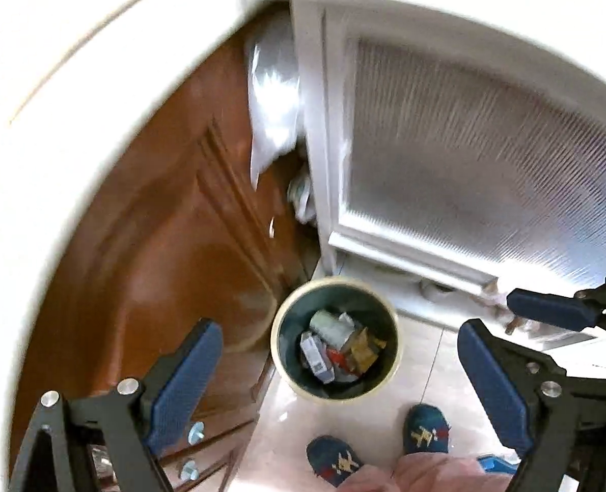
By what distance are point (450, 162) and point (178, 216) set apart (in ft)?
0.736

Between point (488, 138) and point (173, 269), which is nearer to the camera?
point (488, 138)

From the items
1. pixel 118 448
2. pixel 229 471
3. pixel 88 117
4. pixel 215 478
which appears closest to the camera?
pixel 118 448

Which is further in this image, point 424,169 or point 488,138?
point 424,169

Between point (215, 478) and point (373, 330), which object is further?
point (373, 330)

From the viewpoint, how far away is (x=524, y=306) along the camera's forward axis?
154 millimetres

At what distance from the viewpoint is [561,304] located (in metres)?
0.130

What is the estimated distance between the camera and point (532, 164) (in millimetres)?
193

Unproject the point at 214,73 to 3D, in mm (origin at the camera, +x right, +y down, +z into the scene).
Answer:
(-62, -113, 180)

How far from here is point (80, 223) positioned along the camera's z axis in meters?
0.122

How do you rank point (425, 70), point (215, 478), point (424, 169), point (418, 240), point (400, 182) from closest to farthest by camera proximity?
point (425, 70) → point (424, 169) → point (400, 182) → point (418, 240) → point (215, 478)

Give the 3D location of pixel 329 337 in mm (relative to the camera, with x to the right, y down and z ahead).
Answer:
(54, 198, 658)

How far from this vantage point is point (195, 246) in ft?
0.840

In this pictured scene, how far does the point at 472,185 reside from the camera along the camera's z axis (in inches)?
9.96

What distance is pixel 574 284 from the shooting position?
29.4 cm

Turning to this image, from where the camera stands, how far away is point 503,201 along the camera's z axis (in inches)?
9.80

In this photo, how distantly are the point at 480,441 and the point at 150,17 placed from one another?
96.5 cm

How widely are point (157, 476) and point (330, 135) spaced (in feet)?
0.877

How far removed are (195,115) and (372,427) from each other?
75.3cm

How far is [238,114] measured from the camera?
9.24 inches

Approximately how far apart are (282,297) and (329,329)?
5.76 inches

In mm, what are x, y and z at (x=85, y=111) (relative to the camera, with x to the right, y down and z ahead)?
(-90, -53, 96)

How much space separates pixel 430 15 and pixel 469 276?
1.170ft
